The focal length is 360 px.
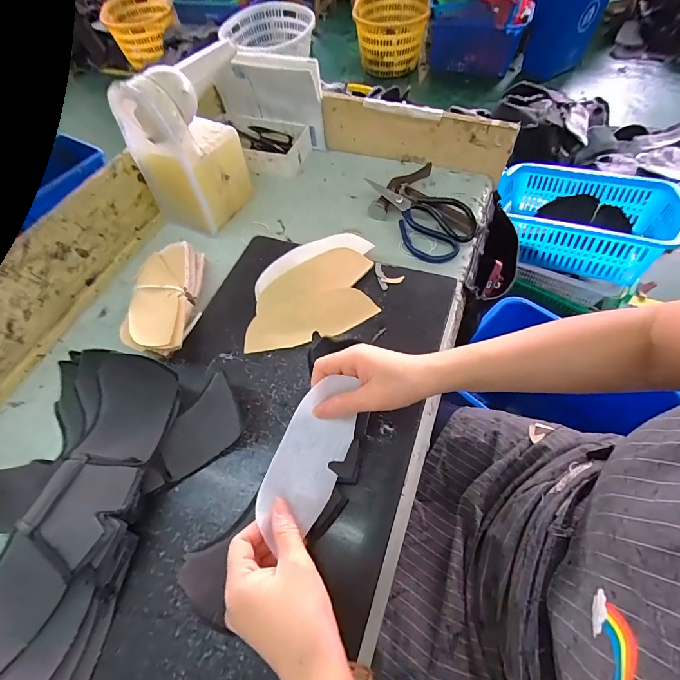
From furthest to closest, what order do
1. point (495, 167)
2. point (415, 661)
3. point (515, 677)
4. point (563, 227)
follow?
point (563, 227) → point (495, 167) → point (415, 661) → point (515, 677)

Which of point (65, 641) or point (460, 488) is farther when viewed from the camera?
point (460, 488)

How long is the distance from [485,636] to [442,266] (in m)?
0.429

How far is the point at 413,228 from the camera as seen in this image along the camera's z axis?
0.549m

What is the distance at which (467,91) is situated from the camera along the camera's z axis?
7.694 feet

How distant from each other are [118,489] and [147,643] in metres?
0.124

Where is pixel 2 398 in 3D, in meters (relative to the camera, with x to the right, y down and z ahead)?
(-0.431, 0.075, 0.464)

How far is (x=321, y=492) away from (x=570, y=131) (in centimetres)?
190.5

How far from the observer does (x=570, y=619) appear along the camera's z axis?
9.24 inches

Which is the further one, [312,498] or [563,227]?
[563,227]

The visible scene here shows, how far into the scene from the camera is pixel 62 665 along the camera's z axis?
0.277 metres

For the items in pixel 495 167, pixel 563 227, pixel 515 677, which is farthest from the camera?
pixel 563 227

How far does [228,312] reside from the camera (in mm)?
469

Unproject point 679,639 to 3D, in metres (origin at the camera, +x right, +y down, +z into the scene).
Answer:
(0.138, 0.122, 0.148)

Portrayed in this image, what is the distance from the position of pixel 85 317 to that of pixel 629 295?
1533mm

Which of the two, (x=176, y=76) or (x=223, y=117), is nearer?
(x=176, y=76)

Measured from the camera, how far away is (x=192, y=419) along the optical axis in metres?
0.390

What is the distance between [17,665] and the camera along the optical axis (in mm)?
270

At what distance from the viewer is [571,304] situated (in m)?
1.219

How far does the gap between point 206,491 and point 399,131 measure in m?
0.609

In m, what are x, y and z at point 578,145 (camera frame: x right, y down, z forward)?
(1.068, -0.869, 1.628)

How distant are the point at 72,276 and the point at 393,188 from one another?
497 mm

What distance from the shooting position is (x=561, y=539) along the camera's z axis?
13.05 inches
